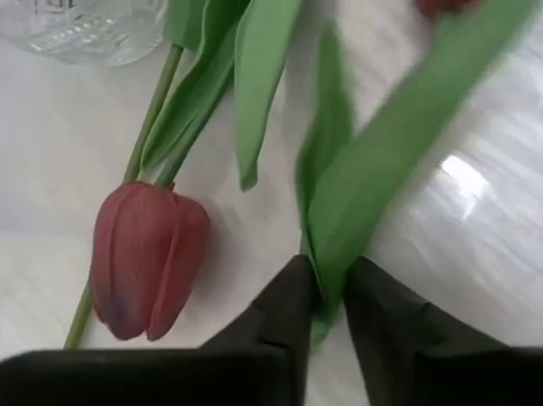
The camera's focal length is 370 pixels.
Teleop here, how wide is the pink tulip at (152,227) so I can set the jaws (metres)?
Best guess: 0.028 m.
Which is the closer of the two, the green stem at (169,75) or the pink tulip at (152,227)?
The pink tulip.
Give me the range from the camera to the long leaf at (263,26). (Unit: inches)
Approximately 4.2 in.
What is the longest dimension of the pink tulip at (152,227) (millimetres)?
Maybe 41 mm.
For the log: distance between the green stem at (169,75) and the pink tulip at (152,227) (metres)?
Best guess: 0.060 m.
